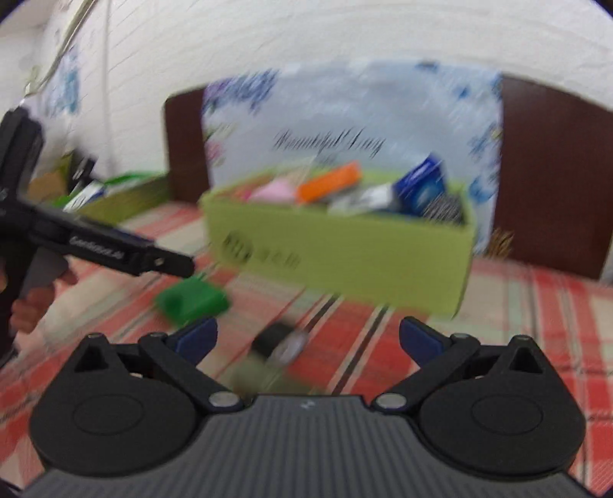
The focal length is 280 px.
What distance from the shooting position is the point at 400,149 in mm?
340

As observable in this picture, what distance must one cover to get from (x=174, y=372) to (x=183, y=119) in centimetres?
58.0

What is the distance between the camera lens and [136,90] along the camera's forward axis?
0.581m

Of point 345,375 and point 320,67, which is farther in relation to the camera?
point 320,67

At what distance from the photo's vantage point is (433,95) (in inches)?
11.45

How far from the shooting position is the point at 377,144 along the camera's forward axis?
35.2cm

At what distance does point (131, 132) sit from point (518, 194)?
89.0 centimetres

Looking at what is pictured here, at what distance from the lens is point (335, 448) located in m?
0.043

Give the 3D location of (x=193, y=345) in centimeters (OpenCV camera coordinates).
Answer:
(-4.4, 3.8, 9.9)

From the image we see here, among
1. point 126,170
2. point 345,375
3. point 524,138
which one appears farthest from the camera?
point 126,170

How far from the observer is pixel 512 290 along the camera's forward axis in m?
0.252

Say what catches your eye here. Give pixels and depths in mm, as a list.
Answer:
- tape roll (281, 345): 192 mm

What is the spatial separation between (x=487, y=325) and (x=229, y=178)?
1.519 ft

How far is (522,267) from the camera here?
28.8 centimetres

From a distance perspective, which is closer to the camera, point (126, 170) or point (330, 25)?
point (330, 25)

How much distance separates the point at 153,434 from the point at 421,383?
0.063 metres

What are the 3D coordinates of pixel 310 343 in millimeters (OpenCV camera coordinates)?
(3, 78, 223)

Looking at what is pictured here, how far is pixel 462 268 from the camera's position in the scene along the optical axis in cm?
20.2
